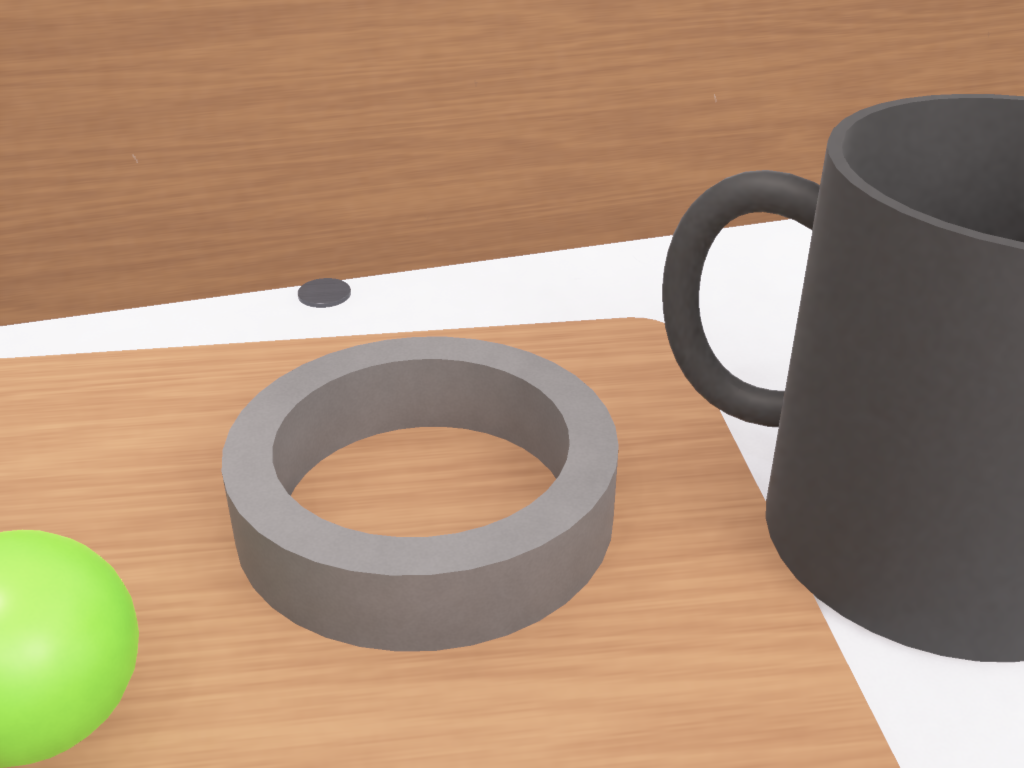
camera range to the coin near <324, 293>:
392 mm
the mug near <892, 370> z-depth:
222 mm
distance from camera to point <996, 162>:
270 mm
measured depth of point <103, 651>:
210 mm
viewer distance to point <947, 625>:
244 mm
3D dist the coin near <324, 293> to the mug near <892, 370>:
226 mm
